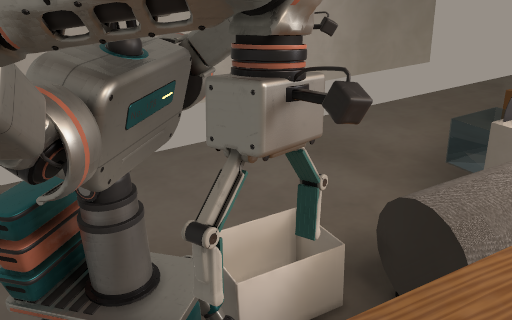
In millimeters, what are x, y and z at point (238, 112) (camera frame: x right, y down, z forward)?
(-14, -37, 368)

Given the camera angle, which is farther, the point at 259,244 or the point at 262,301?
the point at 259,244

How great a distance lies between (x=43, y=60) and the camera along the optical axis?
86.5 centimetres

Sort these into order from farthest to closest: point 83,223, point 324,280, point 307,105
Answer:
1. point 324,280
2. point 83,223
3. point 307,105

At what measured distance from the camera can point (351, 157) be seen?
3.407 meters

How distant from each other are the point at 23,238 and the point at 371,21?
16.775ft

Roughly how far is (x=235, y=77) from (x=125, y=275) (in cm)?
93.6

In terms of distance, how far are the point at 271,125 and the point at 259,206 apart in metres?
2.444

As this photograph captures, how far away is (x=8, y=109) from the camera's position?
0.570 meters

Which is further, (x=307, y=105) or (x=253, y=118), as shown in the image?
(x=307, y=105)

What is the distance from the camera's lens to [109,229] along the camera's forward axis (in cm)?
112.0

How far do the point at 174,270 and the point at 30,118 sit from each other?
0.774m

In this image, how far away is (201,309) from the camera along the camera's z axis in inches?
57.00

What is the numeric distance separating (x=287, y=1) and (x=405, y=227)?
155.4cm

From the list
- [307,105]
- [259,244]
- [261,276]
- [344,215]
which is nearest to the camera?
[307,105]

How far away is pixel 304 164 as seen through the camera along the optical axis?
0.465 m

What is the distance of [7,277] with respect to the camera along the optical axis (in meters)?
1.175

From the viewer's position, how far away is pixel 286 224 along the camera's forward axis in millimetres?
2148

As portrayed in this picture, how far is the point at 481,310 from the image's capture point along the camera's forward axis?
808 mm

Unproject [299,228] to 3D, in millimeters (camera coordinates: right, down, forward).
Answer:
(47, 73, 508)

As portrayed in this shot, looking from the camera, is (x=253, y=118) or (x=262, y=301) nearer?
(x=253, y=118)

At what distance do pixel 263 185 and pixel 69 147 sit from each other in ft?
7.630

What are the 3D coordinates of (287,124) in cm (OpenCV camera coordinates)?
(2.5, -2.9, 38.5)
